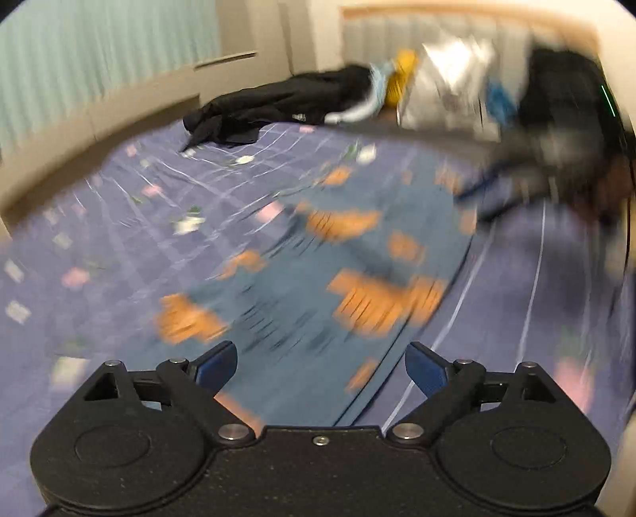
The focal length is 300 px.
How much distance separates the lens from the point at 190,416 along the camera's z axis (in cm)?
6.4

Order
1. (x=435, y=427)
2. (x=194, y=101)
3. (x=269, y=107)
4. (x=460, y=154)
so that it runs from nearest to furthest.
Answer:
(x=435, y=427) → (x=460, y=154) → (x=269, y=107) → (x=194, y=101)

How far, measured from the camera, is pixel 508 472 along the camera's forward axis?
1.57 inches

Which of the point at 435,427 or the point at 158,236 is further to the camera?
the point at 158,236

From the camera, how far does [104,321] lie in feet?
0.947

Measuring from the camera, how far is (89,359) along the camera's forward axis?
24.6 cm

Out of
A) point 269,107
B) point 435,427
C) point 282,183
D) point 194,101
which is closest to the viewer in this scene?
point 435,427

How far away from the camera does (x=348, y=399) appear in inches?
8.18

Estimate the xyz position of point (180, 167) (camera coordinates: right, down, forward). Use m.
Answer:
(-0.338, -0.261, 0.623)

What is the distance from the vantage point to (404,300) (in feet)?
0.876

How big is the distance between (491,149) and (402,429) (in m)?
0.838

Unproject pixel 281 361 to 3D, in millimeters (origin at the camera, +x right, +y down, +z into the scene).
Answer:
(-33, 71, 239)

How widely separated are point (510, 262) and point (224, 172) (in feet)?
1.692

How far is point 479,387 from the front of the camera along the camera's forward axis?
0.082 m

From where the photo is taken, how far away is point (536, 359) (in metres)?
0.194

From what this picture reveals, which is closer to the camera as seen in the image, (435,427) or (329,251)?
(435,427)

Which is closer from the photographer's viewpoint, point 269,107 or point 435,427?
point 435,427

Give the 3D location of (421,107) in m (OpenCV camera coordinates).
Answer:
(0.299, -0.504, 0.751)

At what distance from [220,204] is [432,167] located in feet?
1.185

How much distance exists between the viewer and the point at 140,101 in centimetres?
117.0

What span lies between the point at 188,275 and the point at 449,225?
33.0 centimetres

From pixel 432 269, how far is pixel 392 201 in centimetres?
14.5

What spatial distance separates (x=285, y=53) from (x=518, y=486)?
7.459ft
